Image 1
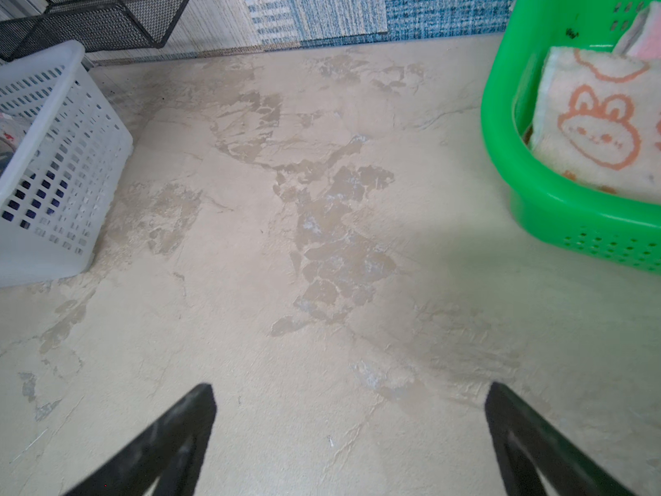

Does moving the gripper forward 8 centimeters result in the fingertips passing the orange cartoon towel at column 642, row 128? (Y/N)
N.

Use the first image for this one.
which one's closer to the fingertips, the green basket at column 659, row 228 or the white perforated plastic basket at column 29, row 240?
The green basket.

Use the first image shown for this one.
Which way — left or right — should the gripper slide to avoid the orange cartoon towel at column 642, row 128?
Left.

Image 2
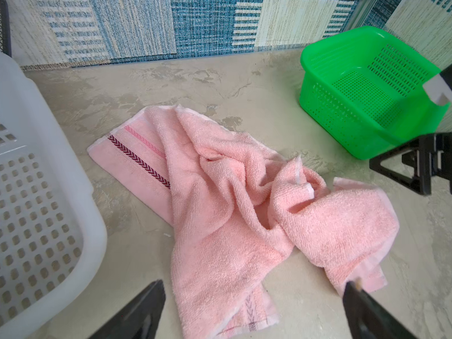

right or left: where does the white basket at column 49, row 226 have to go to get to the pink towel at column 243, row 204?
Right.

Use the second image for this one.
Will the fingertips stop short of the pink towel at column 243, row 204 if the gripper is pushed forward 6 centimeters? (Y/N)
Y.

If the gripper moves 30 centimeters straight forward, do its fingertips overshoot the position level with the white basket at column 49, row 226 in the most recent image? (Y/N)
Y.

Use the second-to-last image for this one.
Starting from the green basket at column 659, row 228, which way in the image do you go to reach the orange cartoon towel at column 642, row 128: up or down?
Up.

